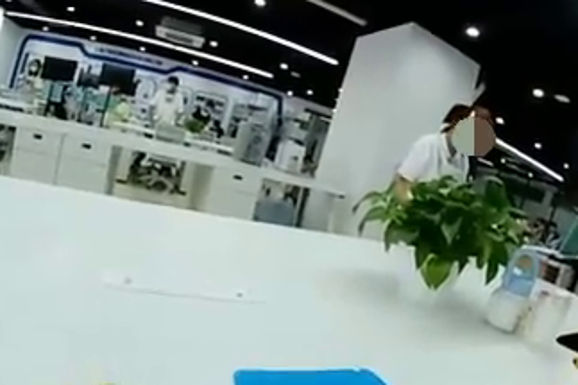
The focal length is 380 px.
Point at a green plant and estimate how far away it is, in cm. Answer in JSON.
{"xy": [453, 222], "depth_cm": 76.7}
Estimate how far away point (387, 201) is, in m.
0.874
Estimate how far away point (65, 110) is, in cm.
392.6
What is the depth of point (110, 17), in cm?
456.0
